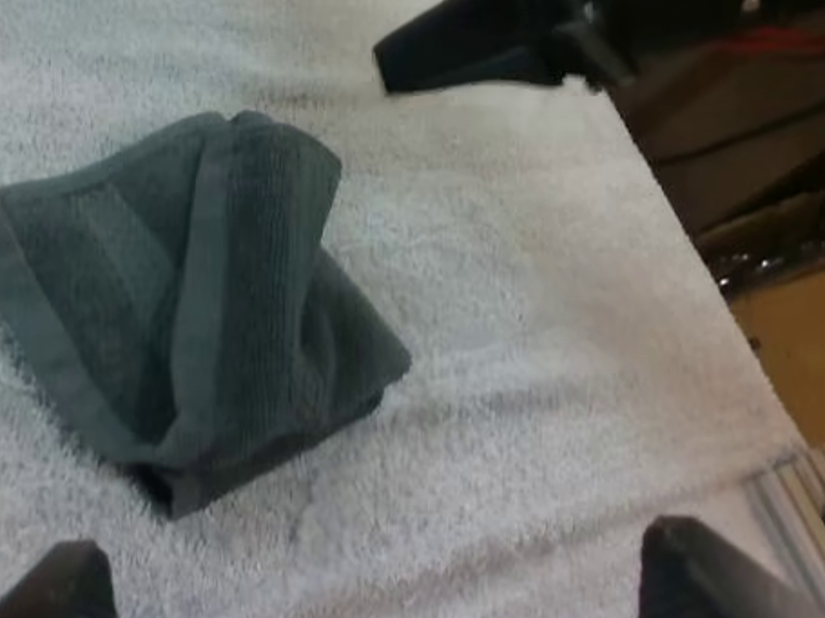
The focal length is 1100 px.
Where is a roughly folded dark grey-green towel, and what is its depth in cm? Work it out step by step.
Location: (193, 301)
Endpoints: (131, 145), (248, 479)
Size in the image = √((248 − 131)² + (479 − 145)²) = 354 px
True size ≈ 12.1 cm
Distance from the camera = focal length × true size ÷ size in the image = 1100 × 12.1 ÷ 354 = 37.6 cm
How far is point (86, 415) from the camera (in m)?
0.327
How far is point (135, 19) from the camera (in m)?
0.424
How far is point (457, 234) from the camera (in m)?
0.477
